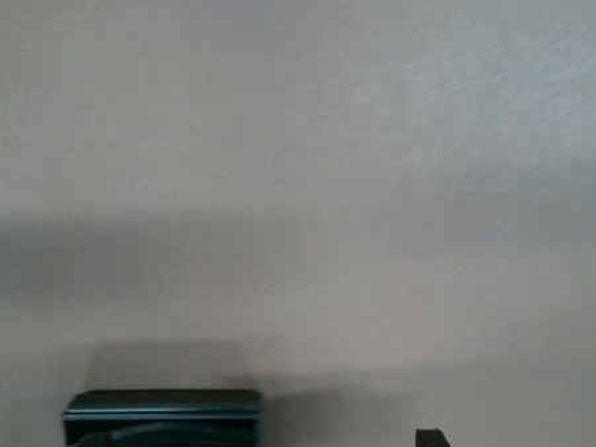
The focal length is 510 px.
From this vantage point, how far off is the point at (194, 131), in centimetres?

approximately 18.7 cm

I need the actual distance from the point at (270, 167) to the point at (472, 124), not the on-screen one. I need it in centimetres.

approximately 7.5 cm

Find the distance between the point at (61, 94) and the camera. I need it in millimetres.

approximately 186 mm

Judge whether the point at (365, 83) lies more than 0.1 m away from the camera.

yes

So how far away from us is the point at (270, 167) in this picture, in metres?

approximately 0.188 m

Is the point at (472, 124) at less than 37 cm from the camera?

yes

